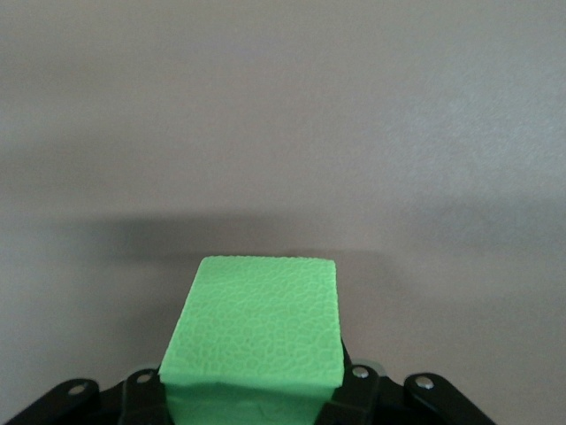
**Question:** Between the surface at x=274, y=205 and the surface at x=146, y=374, which is further from where the shot was taken? Format: JSON
**Answer:** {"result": "surface at x=274, y=205"}

**Question:** Tell me the distance from the viewpoint to the surface at x=141, y=402. (Unit: centimetres) Format: JSON
**Answer:** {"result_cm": 9.6}

**Question:** What's the depth of the surface at x=298, y=318 in this frame (centimetres)? Format: JSON
**Answer:** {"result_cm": 12.1}

**Question:** How far back from the lens is the surface at x=419, y=55 (centimetres)? Format: JSON
**Answer:** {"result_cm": 19.4}

**Question:** Compute the norm of the vector from the surface at x=425, y=204 to the surface at x=141, y=402. (Unit: centimetres) Format: JSON
**Answer:** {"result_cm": 17.2}

**Question:** Guess how far the surface at x=425, y=204 is from the lens. (Unit: centimetres) Format: JSON
**Answer:** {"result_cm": 20.0}

